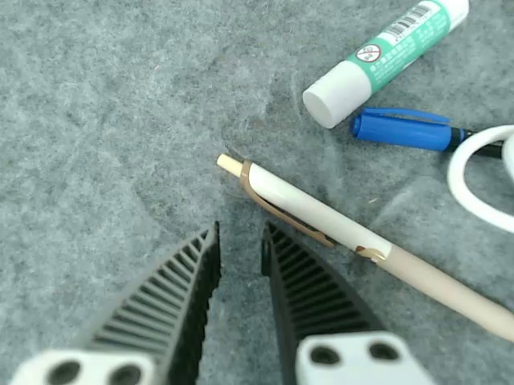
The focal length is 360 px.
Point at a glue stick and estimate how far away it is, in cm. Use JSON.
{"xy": [350, 83], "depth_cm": 15.6}
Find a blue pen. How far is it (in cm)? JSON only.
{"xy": [373, 126], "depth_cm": 16.0}
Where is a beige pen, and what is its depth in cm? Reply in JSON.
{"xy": [279, 196], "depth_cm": 15.3}
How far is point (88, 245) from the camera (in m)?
0.163
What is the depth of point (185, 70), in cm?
17.6
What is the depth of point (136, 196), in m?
0.166
